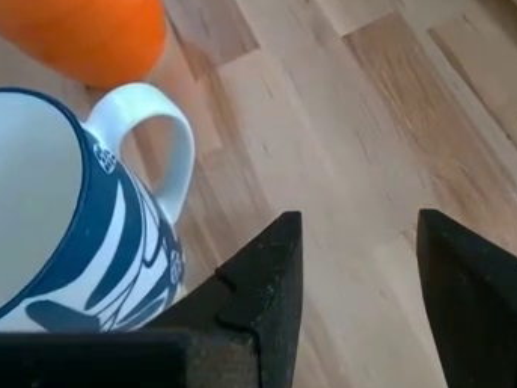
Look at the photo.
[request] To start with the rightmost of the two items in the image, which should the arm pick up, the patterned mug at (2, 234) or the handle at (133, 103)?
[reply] the handle
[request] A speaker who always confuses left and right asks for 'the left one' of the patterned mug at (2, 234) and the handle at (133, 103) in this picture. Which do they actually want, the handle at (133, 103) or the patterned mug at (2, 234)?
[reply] the handle
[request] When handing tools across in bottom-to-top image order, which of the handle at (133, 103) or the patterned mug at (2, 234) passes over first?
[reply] the patterned mug
